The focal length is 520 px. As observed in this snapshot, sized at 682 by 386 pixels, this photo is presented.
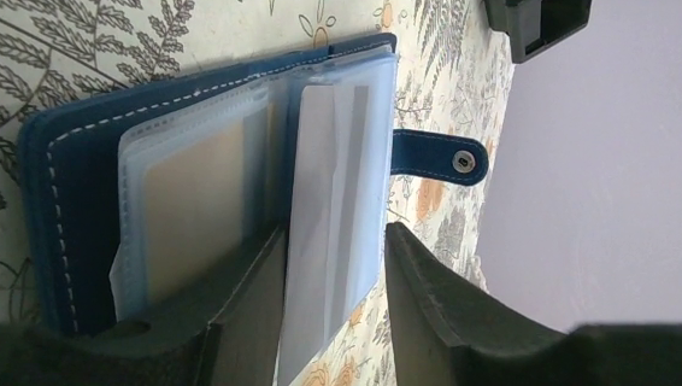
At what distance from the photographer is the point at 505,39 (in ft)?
1.854

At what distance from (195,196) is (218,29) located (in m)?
0.037

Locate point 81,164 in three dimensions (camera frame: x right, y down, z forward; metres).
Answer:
(-0.041, -0.005, 0.082)

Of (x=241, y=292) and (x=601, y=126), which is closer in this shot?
(x=241, y=292)

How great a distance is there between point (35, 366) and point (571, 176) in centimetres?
75.9

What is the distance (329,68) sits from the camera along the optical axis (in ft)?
0.503

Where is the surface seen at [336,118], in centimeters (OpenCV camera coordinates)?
(-0.1, -2.3, 15.7)

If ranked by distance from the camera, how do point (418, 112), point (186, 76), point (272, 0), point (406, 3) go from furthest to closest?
1. point (418, 112)
2. point (406, 3)
3. point (272, 0)
4. point (186, 76)

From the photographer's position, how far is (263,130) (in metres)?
0.132

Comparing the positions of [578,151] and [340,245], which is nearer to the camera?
[340,245]

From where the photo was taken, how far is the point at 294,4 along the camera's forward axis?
0.453 feet

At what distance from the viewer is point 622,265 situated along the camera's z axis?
0.671m

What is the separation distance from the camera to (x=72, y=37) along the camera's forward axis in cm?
7.9

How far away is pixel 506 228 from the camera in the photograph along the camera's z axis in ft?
2.378

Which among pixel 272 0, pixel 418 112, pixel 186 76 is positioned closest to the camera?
pixel 186 76

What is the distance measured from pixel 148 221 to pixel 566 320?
0.686 meters

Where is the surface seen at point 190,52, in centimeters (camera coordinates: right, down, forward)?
(-3.1, -2.9, 10.5)

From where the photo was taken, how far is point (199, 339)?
68 mm

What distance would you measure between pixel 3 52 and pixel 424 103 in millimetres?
242

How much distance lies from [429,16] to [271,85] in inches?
6.33

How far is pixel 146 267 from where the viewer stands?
10.1 cm

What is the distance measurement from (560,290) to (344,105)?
0.622 meters

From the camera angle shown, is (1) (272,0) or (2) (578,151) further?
(2) (578,151)
